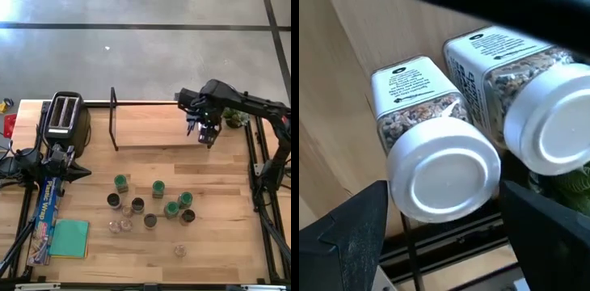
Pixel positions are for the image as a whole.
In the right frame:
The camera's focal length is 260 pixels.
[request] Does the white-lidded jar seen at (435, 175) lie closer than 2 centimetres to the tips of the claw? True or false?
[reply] true
